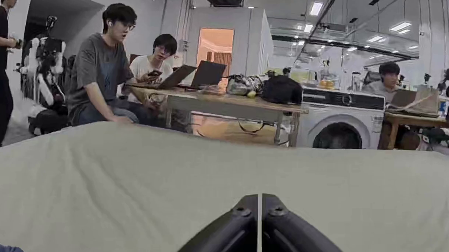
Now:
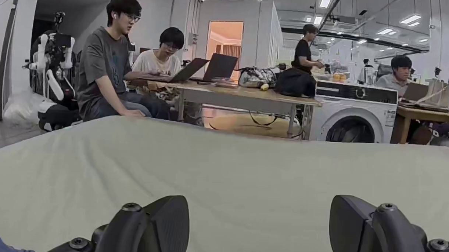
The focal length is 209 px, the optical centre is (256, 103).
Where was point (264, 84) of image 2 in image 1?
[251, 92]
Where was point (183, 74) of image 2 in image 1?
[171, 81]
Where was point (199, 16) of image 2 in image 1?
[190, 23]
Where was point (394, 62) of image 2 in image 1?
[382, 69]
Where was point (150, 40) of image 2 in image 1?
[139, 46]
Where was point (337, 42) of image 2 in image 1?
[327, 49]
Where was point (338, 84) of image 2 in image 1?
[325, 91]
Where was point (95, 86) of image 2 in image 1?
[84, 91]
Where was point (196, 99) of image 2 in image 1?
[183, 107]
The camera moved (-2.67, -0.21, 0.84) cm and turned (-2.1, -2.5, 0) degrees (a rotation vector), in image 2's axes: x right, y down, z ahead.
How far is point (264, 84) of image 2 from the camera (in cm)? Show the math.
In image 1: (251, 92)
Lens distortion: small
Corrected for the turn = (251, 92) rotated by (2.1, 2.5, 0) degrees = (260, 84)
Parallax in x = 260 - 264 = -4 px, too small to triangulate
Depth by eye ~ 136.5 cm
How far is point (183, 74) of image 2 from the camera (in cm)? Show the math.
In image 1: (171, 81)
Lens distortion: small
Corrected for the turn = (171, 81) rotated by (2.1, 2.5, 0) degrees = (181, 74)
Parallax in x = 181 - 183 = -2 px, too small to triangulate
Depth by eye ~ 119.6 cm
